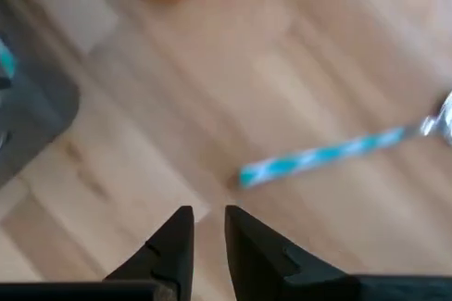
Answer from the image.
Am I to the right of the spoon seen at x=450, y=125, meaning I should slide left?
nope

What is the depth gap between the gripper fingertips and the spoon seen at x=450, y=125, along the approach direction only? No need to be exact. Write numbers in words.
eight centimetres

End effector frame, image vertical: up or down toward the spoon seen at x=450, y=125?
up

